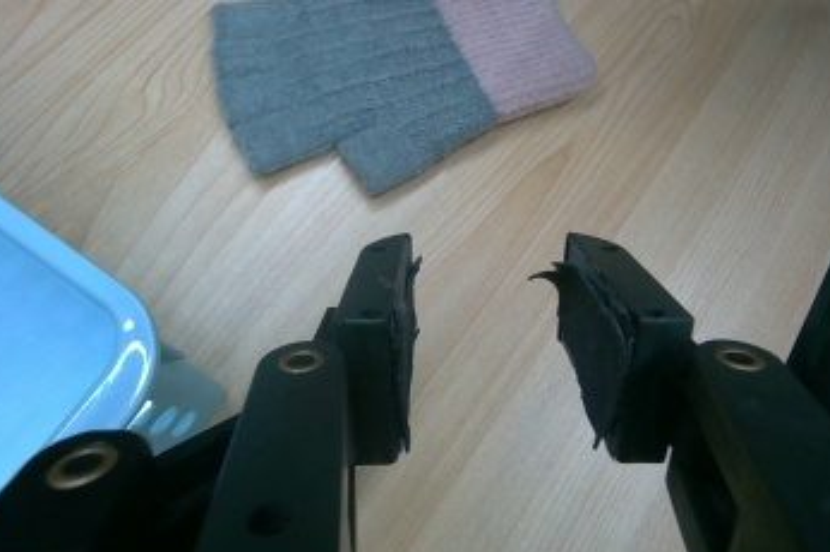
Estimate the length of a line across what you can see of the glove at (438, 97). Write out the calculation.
Real span ≈ 14.8 cm
Edge pixels: (219, 97), (569, 97)
Apparent span = 569 - 219 = 350 px
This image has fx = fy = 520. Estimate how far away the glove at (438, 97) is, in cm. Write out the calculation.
Distance from the camera = focal length · real span / apparent span = 520 · 14.8 / 350 = 22.0 cm
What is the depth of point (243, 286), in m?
0.197
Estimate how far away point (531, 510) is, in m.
0.180
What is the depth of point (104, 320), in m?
0.188
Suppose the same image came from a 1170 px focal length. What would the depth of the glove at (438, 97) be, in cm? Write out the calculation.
Distance from the camera = focal length · real span / apparent span = 1170 · 14.8 / 350 = 49.5 cm
